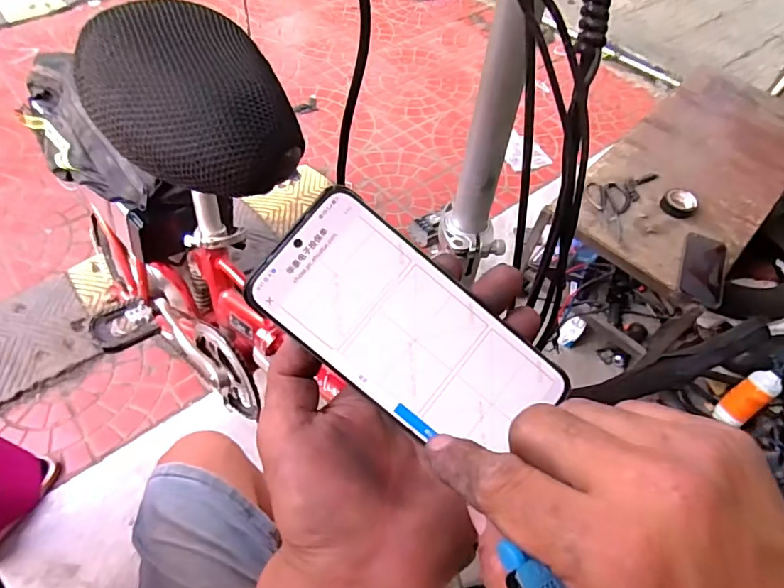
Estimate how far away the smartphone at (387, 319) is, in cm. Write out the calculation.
Opposite edges: (275, 250), (508, 452)
True size parallel to the image plane ≈ 15.4 cm
Size in pixels = √((508 − 275)² + (452 − 250)²) = 308 px
Focal length ≈ 510 px
Distance = focal length × true size / size in pixels = 510 × 15.4 / 308 = 25.5 cm
